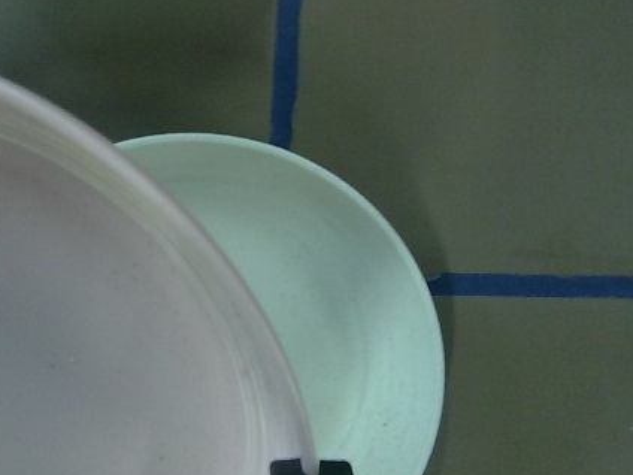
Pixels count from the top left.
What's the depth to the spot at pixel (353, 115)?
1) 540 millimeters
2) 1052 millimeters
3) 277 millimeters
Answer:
3
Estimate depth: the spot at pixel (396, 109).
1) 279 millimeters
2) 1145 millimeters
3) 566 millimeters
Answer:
1
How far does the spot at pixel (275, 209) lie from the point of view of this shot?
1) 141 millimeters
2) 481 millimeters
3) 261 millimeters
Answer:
3
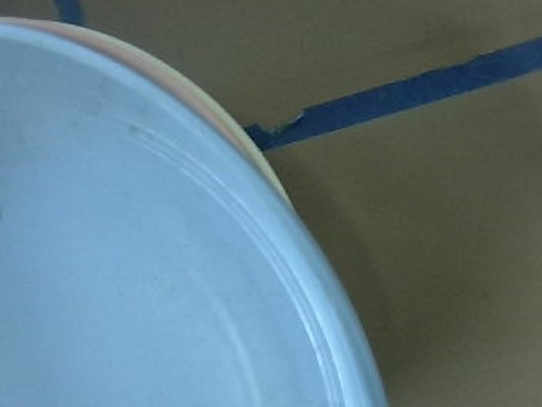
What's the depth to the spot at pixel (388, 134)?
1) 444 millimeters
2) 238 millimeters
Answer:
2
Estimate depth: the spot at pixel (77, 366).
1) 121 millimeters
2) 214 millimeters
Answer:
2
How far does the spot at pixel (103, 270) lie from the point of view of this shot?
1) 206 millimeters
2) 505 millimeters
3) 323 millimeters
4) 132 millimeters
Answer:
1
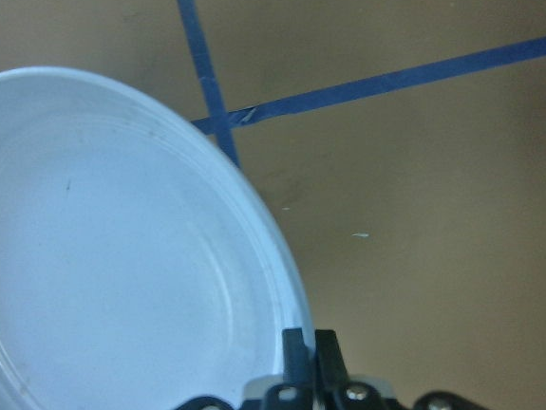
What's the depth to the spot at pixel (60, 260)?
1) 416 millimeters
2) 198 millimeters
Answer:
2
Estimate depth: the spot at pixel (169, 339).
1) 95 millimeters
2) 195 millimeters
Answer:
2
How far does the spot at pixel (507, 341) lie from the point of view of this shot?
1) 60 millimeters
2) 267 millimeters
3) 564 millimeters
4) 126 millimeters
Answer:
2
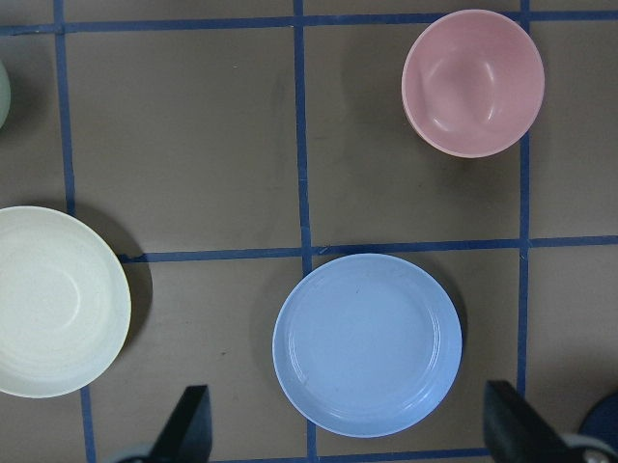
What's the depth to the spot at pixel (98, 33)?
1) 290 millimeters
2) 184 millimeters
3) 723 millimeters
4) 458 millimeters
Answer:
4
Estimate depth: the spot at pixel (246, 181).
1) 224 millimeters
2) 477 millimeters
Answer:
2
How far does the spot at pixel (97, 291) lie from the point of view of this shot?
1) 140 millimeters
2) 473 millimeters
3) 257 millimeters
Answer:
2
